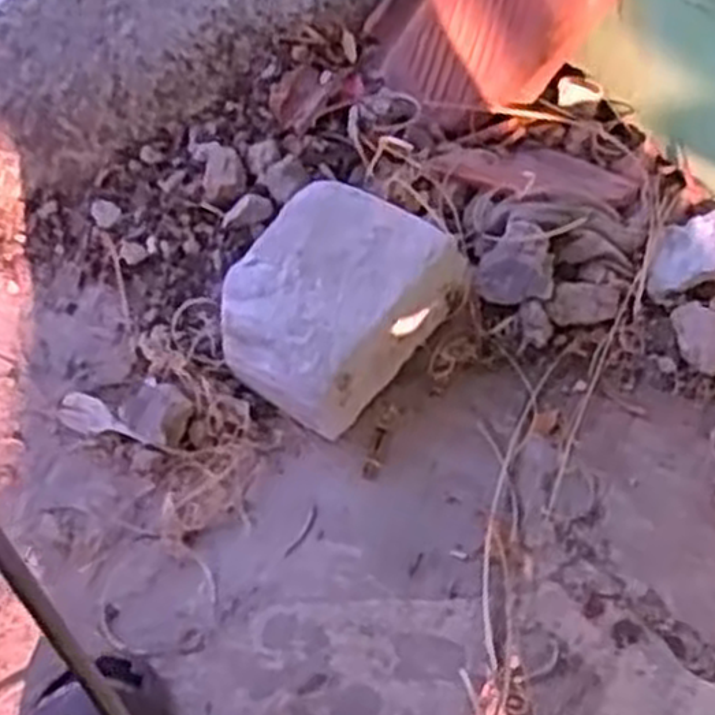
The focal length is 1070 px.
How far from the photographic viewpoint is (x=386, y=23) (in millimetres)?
1373

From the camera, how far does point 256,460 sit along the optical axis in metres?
1.088

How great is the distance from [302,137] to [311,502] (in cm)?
46.8

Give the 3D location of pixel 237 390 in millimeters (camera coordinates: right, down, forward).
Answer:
(-125, 34, 1132)

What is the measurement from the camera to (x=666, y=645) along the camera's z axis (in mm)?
931

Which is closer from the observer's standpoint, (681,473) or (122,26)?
(681,473)

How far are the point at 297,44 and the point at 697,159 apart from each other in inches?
21.13

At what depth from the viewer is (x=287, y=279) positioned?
1.093m

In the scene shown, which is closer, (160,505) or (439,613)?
(439,613)

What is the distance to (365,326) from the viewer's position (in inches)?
41.30

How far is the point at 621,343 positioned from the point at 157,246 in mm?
541

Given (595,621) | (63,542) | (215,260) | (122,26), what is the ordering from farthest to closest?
(122,26)
(215,260)
(63,542)
(595,621)

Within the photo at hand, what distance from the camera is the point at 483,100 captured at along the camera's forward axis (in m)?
1.257

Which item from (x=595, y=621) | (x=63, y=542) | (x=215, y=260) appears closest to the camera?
(x=595, y=621)

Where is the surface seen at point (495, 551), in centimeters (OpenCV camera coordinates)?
(13.1, 18.4, 100.0)

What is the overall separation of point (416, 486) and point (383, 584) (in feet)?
0.359

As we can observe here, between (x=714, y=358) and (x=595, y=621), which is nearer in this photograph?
(x=595, y=621)

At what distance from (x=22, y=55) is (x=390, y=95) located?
0.452 m

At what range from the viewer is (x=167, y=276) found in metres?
1.236

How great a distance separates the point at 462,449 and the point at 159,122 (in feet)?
1.925

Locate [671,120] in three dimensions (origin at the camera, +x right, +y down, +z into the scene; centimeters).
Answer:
(34.2, -25.8, 114.0)

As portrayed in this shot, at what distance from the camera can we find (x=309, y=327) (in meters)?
1.057

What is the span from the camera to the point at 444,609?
975 millimetres
